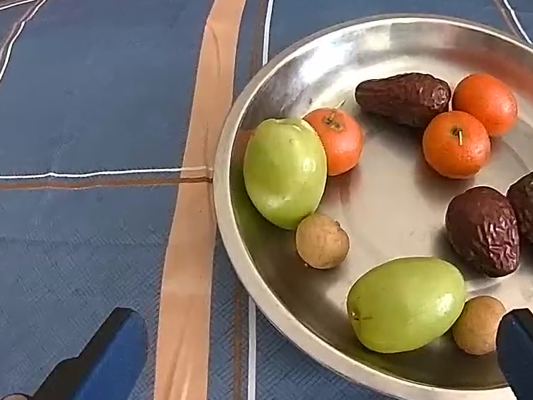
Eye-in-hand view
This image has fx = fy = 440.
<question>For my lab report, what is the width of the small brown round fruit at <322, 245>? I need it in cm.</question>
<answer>My estimate is 2.3 cm.</answer>
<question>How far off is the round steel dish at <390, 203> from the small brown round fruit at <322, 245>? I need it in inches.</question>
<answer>The distance is about 2.1 in.</answer>
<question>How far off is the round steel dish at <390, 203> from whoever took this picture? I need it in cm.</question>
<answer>Around 22.9 cm.</answer>
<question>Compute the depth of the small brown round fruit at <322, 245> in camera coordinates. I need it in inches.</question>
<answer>7.6 in, roughly.</answer>
